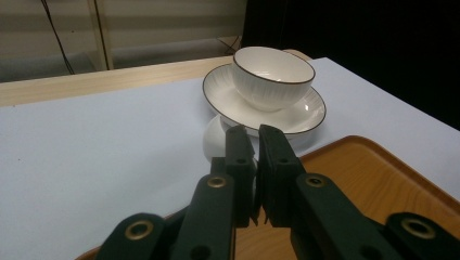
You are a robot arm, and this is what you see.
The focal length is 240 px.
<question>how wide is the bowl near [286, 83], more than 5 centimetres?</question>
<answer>Yes.</answer>
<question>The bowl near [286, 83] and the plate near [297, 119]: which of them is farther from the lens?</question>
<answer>plate</answer>
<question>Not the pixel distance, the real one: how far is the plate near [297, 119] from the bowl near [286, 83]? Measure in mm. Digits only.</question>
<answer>78</answer>
